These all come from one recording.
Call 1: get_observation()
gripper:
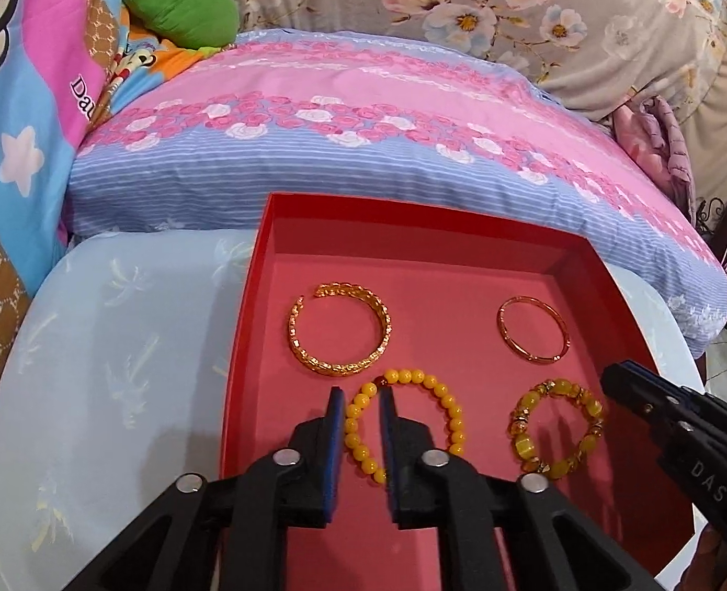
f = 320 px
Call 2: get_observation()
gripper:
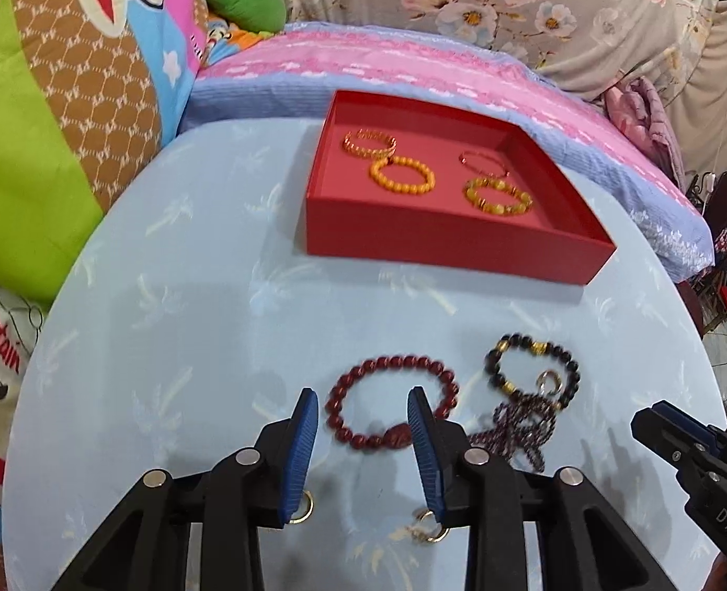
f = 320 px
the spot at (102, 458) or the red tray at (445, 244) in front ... the spot at (102, 458)
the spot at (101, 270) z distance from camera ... 185 mm
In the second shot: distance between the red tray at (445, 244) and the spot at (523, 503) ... 168 mm
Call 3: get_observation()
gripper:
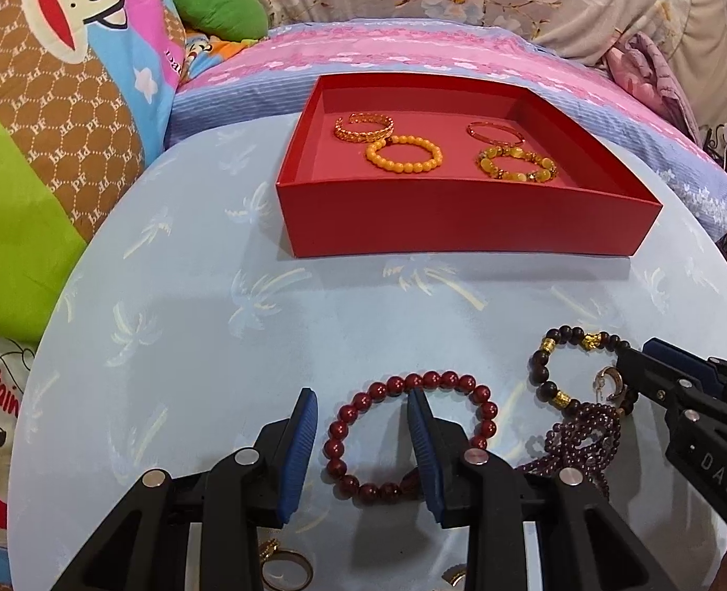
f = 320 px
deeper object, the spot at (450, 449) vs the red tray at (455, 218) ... the red tray at (455, 218)
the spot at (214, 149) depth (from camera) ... 286 mm
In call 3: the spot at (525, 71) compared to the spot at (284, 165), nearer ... the spot at (284, 165)
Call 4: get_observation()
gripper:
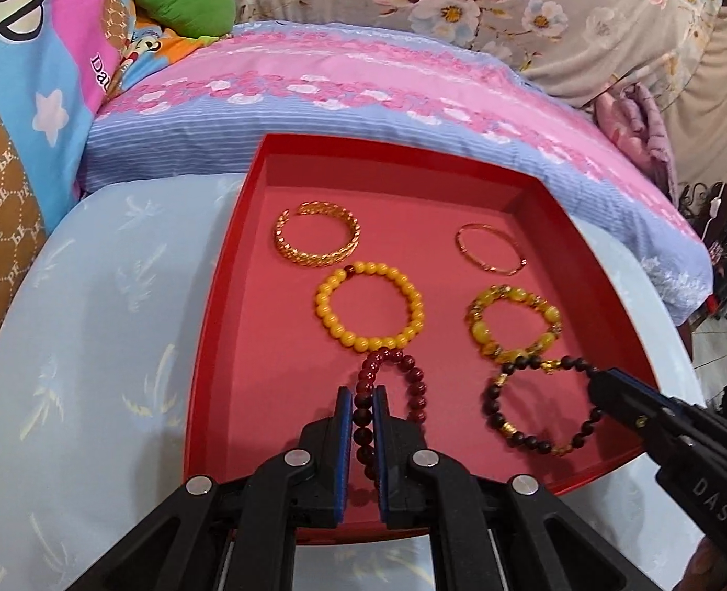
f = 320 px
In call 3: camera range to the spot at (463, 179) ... 136 mm
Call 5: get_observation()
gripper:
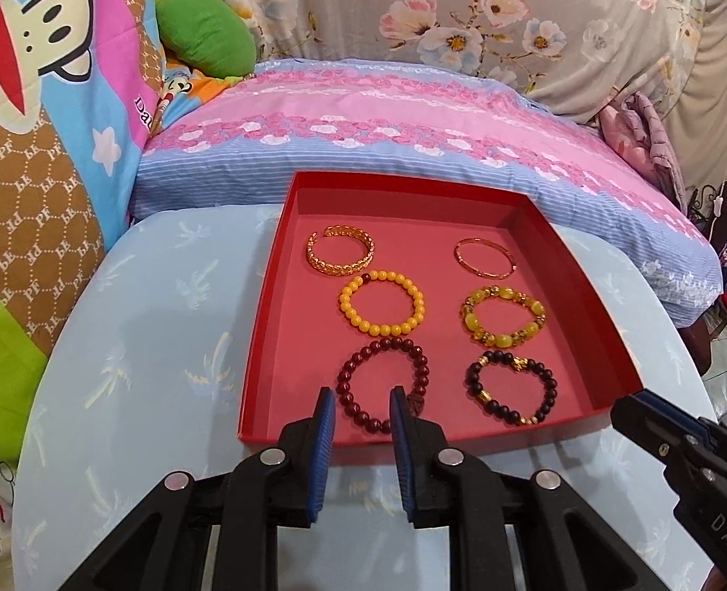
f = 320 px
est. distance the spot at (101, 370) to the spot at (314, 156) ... 303 mm
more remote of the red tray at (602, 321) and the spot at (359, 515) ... the red tray at (602, 321)
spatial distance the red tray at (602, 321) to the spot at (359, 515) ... 212 mm
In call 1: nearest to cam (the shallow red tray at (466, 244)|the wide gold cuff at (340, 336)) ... the wide gold cuff
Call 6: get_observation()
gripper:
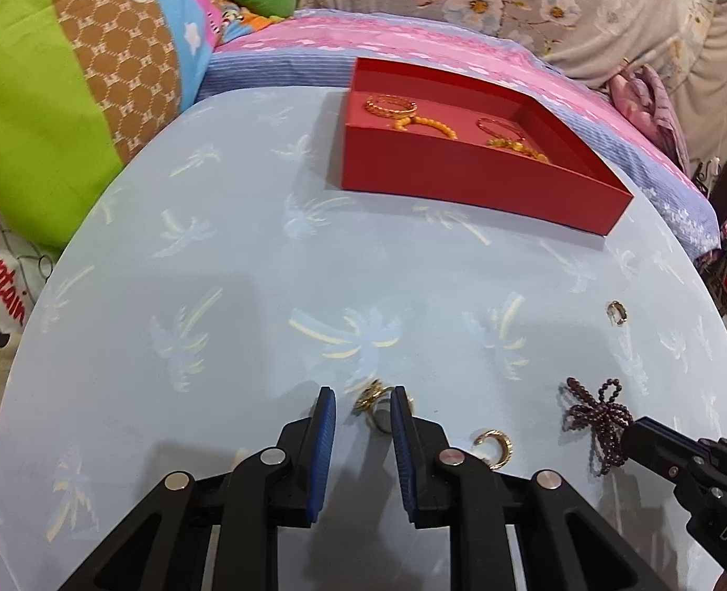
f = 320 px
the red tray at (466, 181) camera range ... 200 mm
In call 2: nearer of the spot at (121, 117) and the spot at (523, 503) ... the spot at (523, 503)
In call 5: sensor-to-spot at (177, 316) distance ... 214 mm
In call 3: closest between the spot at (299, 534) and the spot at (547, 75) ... the spot at (299, 534)
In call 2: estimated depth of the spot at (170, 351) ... 159 mm
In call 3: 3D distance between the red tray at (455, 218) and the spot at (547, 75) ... 605 mm
